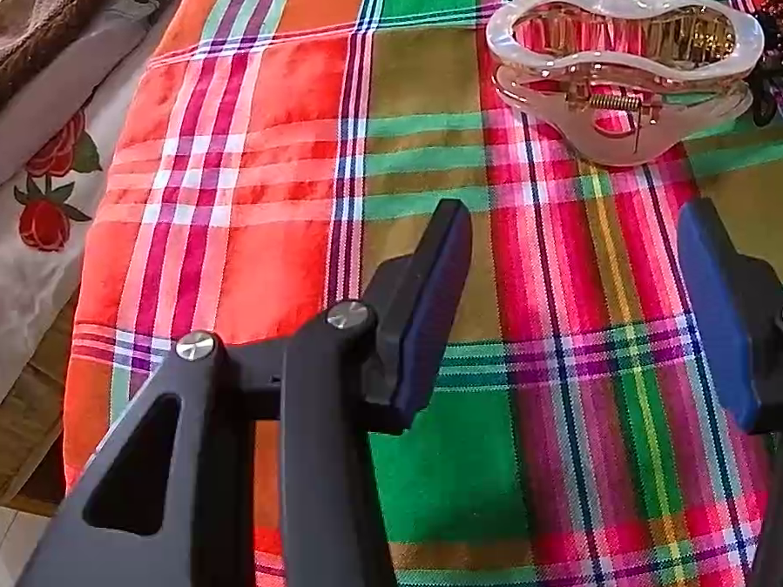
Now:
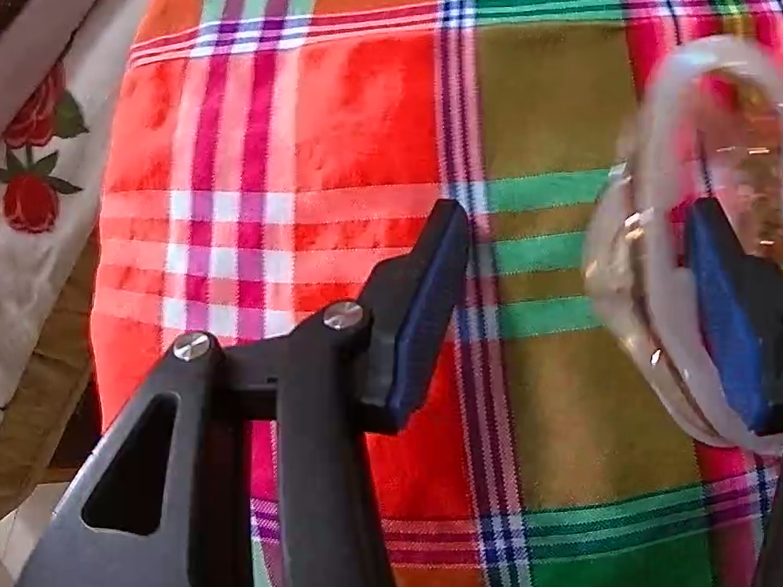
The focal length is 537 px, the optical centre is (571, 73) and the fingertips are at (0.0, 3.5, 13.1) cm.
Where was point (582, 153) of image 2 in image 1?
[437, 102]
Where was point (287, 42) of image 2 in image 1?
[256, 49]
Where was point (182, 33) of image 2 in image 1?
[186, 48]
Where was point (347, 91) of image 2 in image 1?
[287, 71]
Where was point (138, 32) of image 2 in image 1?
[155, 50]
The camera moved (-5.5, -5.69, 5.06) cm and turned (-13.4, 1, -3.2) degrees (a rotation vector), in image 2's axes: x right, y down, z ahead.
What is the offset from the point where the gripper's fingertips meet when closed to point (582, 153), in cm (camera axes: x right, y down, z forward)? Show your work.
In image 1: (437, 102)
Lens distortion: small
Without the rotation = (437, 102) rotated by (13.4, -1, 3.2) degrees = (427, -33)
Parallax in y = -33 - 153 = -186 px
Pixels from centre = -33 - 73 = -106 px
Depth = (focal length · move down - pixels from centre · move ahead) / parallax = (537 · (-5.69) - (-106) · 5.06) / (-186) = (-3055.53 - (-536.36)) / (-186) = -2519.17 / (-186) = 13.5 cm
Right of the camera = (x - centre x) · depth / focal length = (582 - 571) · 13.5 / 537 = 0.3 cm
Down from the camera = (y - centre y) · depth / focal length = (153 - 73) · 13.5 / 537 = 2.0 cm
From the fingertips = (right, down, depth) - fingertips = (0.3, 2.0, 13.5) - (0.0, 3.5, 13.1) = (0.3, -1.5, 0.4) cm
Between the fingers? maybe
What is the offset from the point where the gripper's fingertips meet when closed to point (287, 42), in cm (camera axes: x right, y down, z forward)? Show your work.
In image 1: (256, 49)
Lens distortion: significant, but it mostly cancels in the depth
Without the rotation = (256, 49) rotated by (13.4, -1, 3.2) degrees = (235, -101)
Parallax in y = -101 - 42 = -143 px
Pixels from centre = -101 - 73 = -174 px
Depth = (focal length · move down - pixels from centre · move ahead) / parallax = (537 · (-5.69) - (-174) · 5.06) / (-143) = (-3055.53 - (-880.44)) / (-143) = -2175.09 / (-143) = 15.2 cm
Right of the camera ≈ -8.9 cm
Down from the camera ≈ -1.0 cm
From the fingertips = (right, down, depth) - fingertips = (-8.9, -1.0, 15.2) - (0.0, 3.5, 13.1) = (-8.9, -4.5, 2.1) cm
Between the fingers? no
